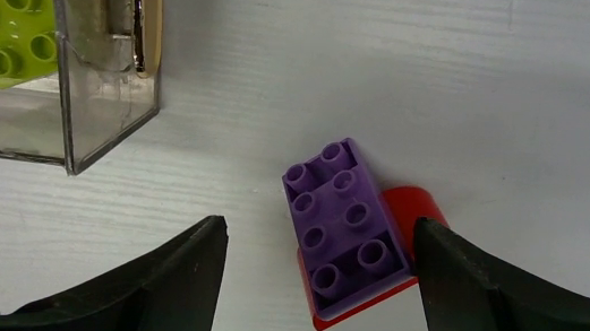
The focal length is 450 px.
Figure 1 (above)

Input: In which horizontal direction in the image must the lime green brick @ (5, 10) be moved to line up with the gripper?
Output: right
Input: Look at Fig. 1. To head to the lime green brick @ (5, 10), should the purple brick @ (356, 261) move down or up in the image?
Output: up
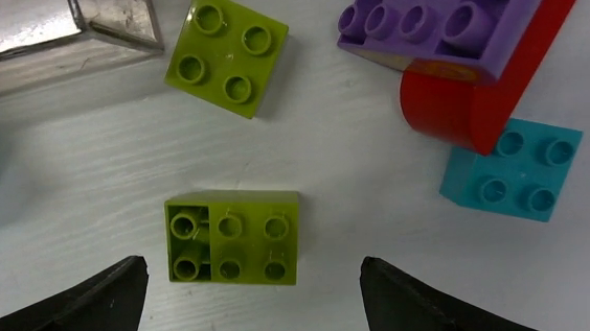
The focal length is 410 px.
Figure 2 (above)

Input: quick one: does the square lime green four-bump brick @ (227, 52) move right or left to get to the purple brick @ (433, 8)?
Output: right
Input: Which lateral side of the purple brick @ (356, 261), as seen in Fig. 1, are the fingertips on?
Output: left
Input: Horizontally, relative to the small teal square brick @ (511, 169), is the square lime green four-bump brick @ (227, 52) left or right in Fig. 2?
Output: left
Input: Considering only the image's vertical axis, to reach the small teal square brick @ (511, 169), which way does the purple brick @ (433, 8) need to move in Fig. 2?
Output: down
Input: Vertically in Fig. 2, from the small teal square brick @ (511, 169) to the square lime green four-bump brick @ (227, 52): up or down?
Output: up
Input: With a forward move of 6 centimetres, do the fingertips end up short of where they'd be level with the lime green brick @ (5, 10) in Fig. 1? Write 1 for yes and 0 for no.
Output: 0
